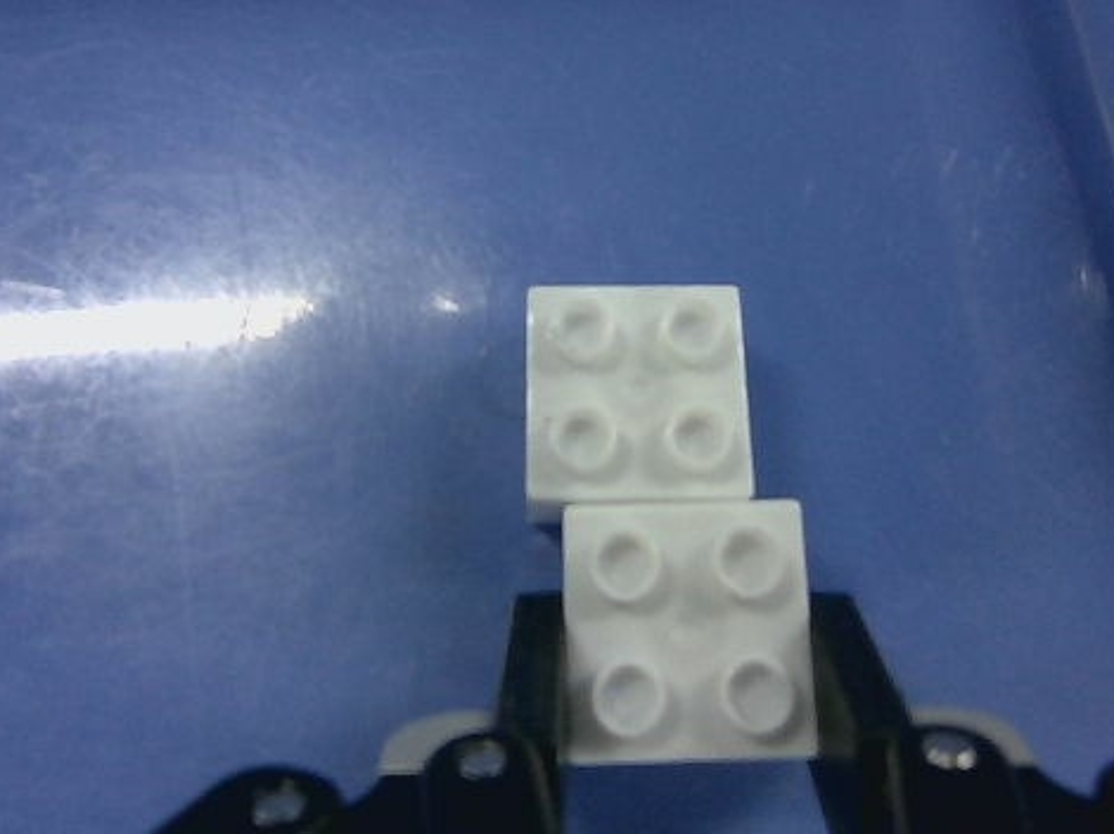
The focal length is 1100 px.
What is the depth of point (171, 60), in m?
0.20
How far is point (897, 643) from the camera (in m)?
0.17
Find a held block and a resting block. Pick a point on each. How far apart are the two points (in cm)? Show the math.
Held block: at (690, 633), depth ≈ 14.5 cm
Resting block: at (636, 401), depth ≈ 15.8 cm
Offset in the image plane ≈ 3.0 cm
Depth offset = 15.8 - 14.5 = 1.3 cm
Straight-line distance = √(offset in the image plane² + depth offset²) = √(3.0² + 1.3²) = 3.3 cm
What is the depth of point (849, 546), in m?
0.17
